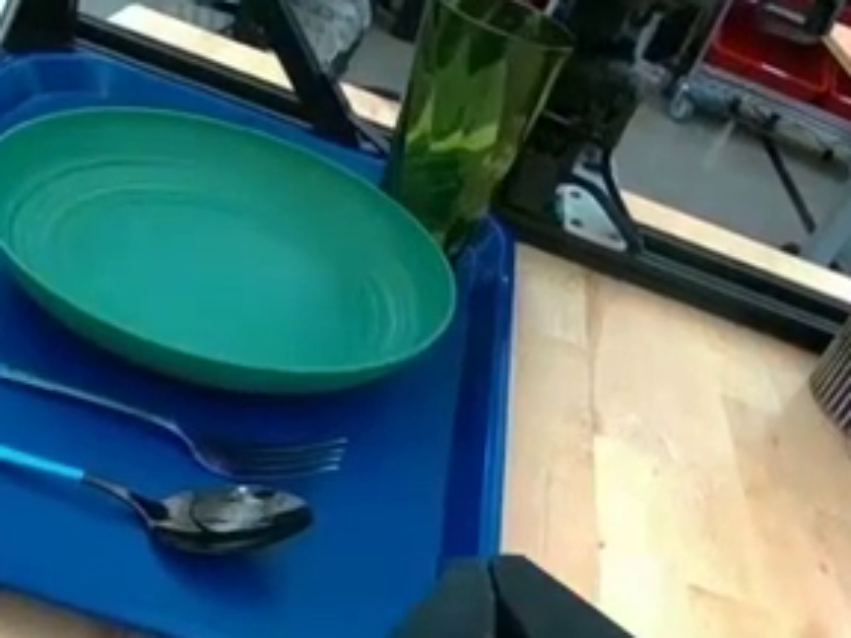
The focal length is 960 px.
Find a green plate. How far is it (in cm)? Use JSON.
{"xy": [211, 249], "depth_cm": 52.7}
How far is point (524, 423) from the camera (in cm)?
51.3
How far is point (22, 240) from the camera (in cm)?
45.7
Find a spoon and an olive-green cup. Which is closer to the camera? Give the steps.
Spoon: pixel (237, 518), depth ≈ 36.1 cm
Olive-green cup: pixel (491, 45), depth ≈ 51.0 cm
Comparison: 36.1 < 51.0
Closer to the camera: spoon
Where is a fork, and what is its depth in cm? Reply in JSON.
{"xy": [243, 459], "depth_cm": 41.6}
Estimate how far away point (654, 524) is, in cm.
48.3
